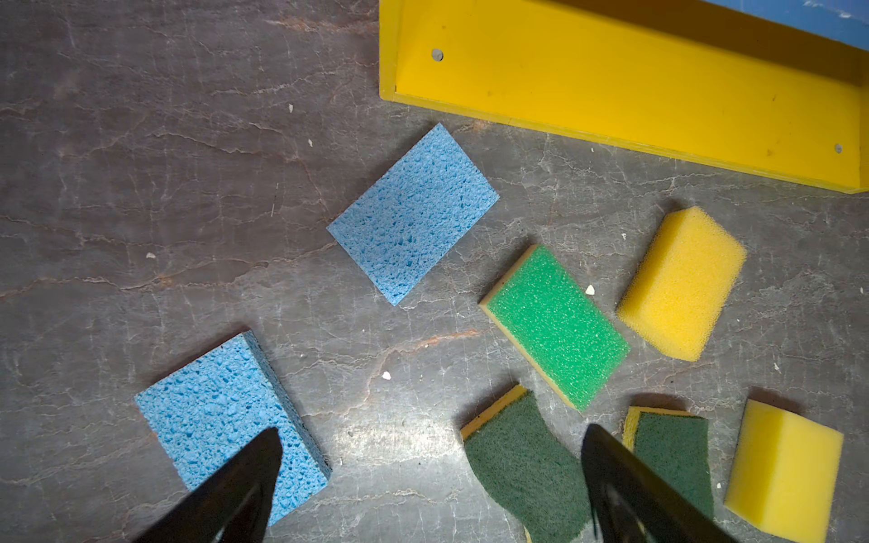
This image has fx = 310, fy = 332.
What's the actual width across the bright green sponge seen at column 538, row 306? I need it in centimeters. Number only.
6.9
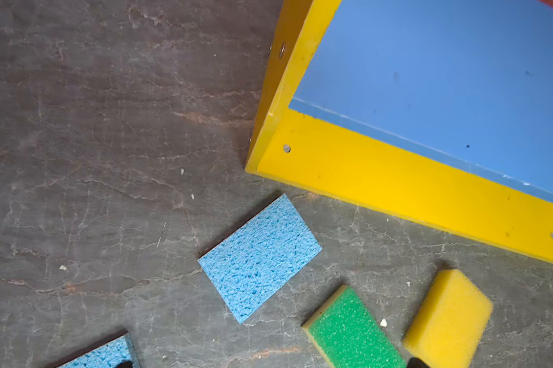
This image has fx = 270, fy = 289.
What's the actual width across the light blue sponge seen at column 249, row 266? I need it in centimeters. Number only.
7.4
